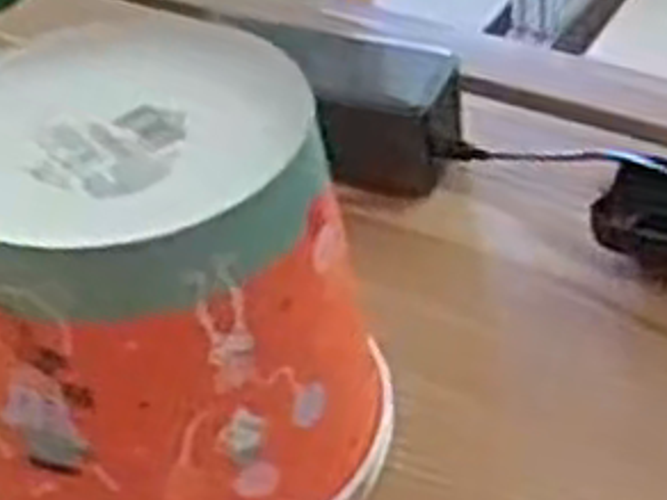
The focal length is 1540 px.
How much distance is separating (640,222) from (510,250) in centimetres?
5.9

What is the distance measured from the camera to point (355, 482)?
55.5 centimetres

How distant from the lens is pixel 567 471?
0.556m

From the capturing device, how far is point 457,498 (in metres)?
0.552

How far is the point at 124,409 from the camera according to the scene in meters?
0.486

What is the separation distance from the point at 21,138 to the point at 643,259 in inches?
10.36

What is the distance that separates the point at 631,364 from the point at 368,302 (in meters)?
0.114

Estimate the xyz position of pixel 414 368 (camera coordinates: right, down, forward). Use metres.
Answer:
(0.032, 0.047, 0.608)

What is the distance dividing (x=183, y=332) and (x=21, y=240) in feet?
0.185

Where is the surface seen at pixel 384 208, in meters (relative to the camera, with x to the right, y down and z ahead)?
(0.024, -0.019, 0.703)

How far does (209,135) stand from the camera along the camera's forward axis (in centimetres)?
49.8

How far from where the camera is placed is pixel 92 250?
1.498 feet

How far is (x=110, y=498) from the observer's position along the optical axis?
50.5 cm

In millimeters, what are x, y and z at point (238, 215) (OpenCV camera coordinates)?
(-29, -10, 467)

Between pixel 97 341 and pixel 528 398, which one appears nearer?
pixel 97 341

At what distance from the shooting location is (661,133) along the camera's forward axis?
2.383 feet

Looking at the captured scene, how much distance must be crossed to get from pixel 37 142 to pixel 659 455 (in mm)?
248

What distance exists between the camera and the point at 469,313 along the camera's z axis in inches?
24.86

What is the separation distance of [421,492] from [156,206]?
6.08 inches
